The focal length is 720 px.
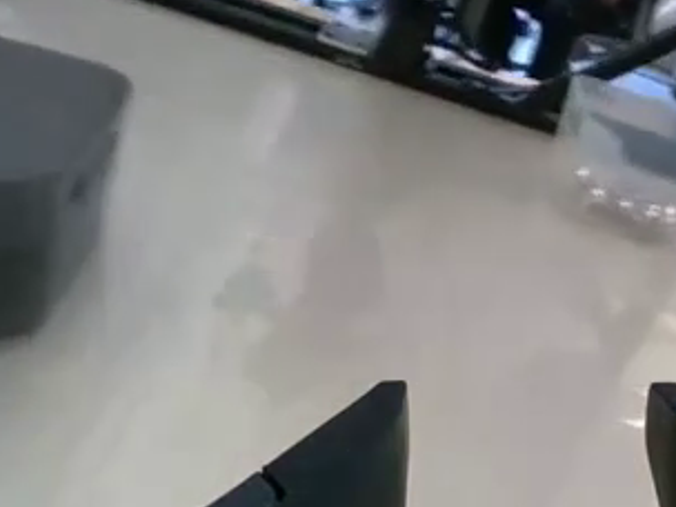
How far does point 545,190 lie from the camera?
0.623 meters

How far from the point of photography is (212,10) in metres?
0.746

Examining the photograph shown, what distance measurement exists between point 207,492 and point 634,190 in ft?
1.448

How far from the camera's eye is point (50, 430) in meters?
0.301

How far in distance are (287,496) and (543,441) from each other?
1.023 feet

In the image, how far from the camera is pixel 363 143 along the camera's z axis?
607mm

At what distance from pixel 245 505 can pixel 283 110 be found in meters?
0.572

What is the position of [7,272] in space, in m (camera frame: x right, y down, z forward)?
(-0.131, 0.008, 0.316)

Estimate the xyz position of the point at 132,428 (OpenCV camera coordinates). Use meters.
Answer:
(-0.083, 0.072, 0.310)

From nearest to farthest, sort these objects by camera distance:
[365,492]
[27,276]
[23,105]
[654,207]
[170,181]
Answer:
[365,492] → [27,276] → [23,105] → [170,181] → [654,207]

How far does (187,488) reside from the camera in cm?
29.0

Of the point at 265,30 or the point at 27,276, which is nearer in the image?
the point at 27,276

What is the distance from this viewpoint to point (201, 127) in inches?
21.93

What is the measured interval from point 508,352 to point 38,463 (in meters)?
0.244

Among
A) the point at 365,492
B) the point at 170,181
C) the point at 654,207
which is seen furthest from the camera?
the point at 654,207

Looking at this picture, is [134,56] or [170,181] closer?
[170,181]

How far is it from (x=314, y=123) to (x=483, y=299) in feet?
0.787

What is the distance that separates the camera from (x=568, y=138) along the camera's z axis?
2.022ft

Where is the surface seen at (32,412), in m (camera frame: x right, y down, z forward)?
(-0.120, 0.064, 0.307)

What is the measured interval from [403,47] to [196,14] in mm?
204

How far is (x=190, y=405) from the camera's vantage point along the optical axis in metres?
0.327

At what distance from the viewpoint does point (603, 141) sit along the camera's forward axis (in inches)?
22.48
